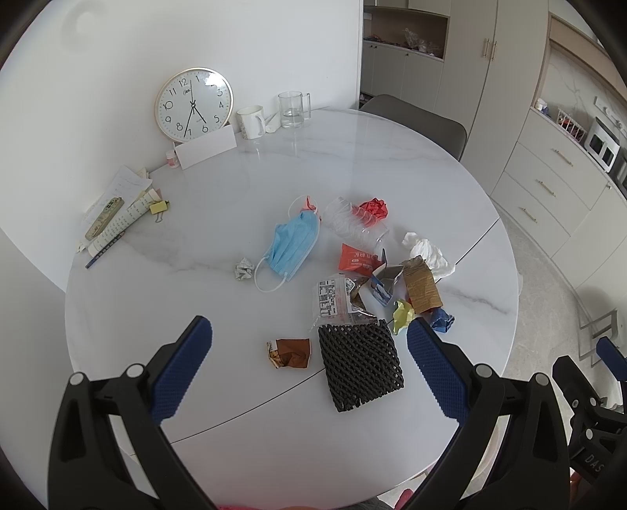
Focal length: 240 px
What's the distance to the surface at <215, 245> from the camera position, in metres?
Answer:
0.474 metres.
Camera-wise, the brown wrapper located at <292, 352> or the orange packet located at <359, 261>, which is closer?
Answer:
The brown wrapper.
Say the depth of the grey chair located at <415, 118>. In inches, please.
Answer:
29.8 inches.
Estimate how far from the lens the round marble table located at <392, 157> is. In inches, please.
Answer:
25.4 inches.
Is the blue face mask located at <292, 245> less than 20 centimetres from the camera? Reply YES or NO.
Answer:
NO.
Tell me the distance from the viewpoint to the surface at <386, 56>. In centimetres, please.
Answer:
166.8 centimetres.
